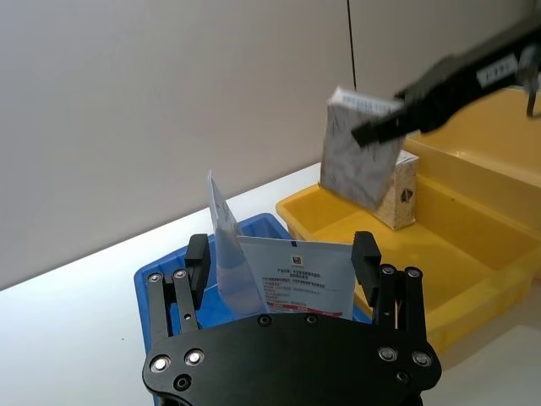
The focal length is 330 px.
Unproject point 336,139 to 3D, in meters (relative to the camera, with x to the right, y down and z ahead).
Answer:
(0.056, -0.054, 0.280)

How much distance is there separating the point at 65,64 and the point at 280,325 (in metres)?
0.461

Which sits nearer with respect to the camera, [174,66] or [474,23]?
[174,66]

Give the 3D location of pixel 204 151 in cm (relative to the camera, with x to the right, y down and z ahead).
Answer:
(-11.0, -8.8, 55.8)

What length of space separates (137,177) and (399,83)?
0.556 meters

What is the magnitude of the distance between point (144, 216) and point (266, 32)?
0.358 m

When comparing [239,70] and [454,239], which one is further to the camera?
[239,70]

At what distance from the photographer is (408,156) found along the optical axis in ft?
1.275

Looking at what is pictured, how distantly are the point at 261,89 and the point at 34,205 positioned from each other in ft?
1.271

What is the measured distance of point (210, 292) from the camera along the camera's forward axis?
413mm

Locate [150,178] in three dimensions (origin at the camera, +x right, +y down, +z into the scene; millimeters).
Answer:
(-191, -40, 535)

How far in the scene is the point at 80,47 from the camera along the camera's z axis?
16.72 inches

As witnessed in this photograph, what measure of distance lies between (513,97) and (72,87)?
584 millimetres

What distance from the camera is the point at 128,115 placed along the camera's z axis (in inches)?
18.95

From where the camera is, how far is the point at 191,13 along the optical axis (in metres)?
0.469

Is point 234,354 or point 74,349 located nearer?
point 234,354

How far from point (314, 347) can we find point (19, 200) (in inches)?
19.89

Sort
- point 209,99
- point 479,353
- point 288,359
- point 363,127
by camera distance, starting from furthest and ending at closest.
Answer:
point 209,99 > point 479,353 > point 363,127 > point 288,359

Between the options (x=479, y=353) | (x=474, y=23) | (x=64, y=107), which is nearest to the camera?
(x=479, y=353)

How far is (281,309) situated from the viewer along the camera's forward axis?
0.231 meters

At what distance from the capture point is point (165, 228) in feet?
1.831

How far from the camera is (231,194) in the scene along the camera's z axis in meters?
0.617

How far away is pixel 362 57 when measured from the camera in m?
0.627
